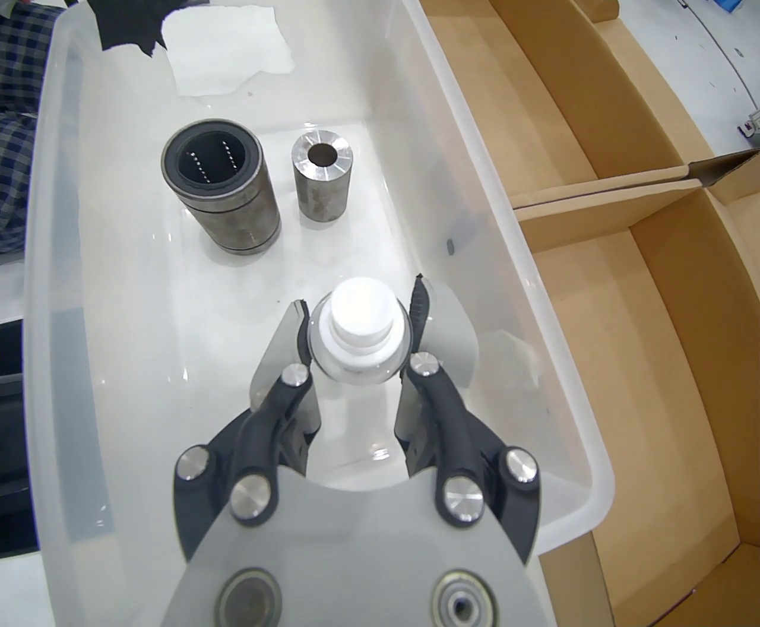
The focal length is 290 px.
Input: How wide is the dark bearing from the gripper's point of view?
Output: 4.9 cm
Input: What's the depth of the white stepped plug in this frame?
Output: 9.0 cm
